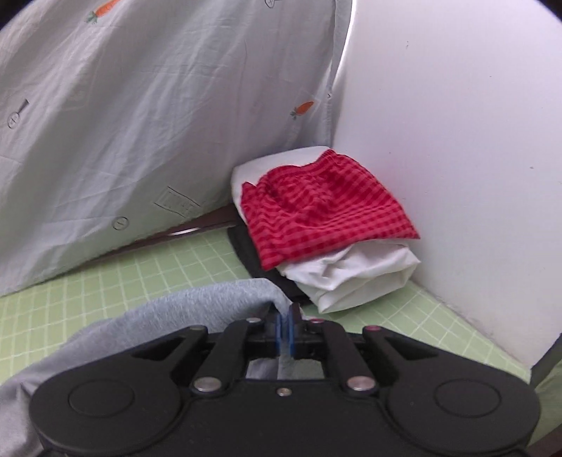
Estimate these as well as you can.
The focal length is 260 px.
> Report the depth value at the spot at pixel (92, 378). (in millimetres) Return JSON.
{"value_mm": 46}
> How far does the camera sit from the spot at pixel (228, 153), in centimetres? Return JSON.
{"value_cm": 46.7}
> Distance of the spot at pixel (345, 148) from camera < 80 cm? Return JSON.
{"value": true}
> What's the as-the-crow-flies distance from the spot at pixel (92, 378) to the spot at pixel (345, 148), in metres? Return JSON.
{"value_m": 0.585}
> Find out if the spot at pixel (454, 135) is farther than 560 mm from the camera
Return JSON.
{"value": false}
